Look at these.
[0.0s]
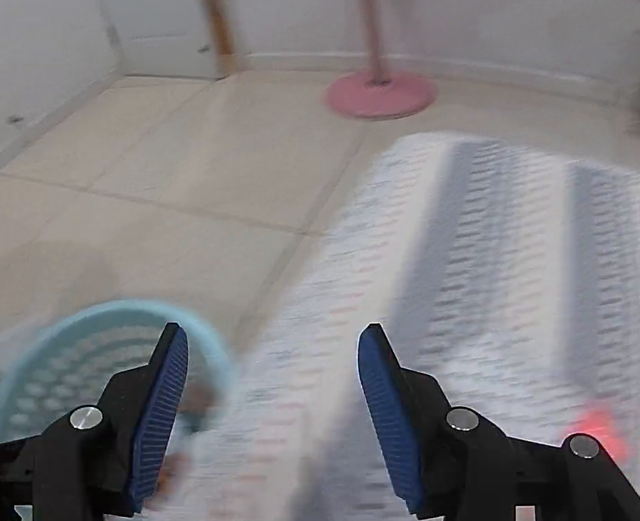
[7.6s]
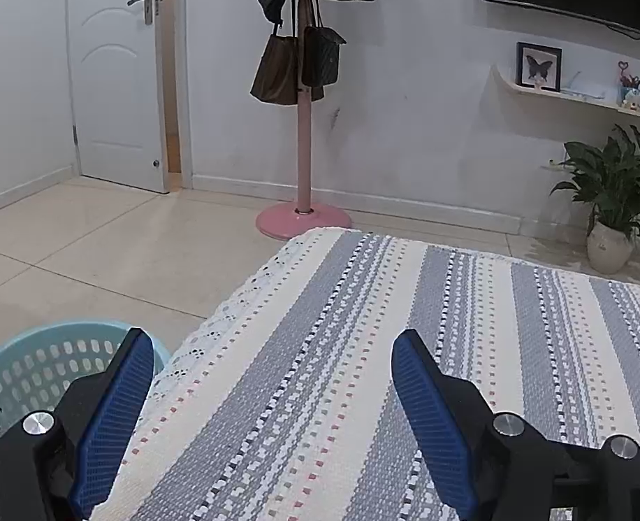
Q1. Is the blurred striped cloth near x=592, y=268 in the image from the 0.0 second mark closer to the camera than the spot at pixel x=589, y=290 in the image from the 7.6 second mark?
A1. yes

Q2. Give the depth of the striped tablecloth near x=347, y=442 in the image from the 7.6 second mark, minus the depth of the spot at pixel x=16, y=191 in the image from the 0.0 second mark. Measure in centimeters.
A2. -103.1

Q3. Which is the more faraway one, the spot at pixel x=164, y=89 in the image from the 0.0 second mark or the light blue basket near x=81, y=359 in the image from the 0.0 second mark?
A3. spot at pixel x=164, y=89 in the image from the 0.0 second mark

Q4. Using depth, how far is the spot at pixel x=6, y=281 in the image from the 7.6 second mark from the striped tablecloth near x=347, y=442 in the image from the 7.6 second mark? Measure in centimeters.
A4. 138.2

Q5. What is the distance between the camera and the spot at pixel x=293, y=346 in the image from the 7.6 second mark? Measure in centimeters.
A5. 40.1

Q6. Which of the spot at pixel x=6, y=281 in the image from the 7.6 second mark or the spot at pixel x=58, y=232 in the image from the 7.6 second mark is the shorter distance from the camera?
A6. spot at pixel x=6, y=281 in the image from the 7.6 second mark

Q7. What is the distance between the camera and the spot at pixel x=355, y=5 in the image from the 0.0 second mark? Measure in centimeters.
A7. 138.7

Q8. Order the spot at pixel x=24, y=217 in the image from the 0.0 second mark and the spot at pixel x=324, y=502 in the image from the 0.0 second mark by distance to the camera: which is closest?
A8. spot at pixel x=324, y=502 in the image from the 0.0 second mark

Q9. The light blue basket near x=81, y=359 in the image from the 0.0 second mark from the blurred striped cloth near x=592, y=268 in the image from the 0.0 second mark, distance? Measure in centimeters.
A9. 50.7

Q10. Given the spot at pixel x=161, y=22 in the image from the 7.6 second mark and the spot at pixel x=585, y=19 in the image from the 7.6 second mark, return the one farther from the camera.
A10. spot at pixel x=161, y=22 in the image from the 7.6 second mark

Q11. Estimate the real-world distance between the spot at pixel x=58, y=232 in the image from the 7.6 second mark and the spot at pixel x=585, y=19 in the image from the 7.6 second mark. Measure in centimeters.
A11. 227.6

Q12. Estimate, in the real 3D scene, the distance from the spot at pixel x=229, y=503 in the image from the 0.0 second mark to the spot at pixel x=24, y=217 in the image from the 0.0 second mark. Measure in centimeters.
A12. 138.1

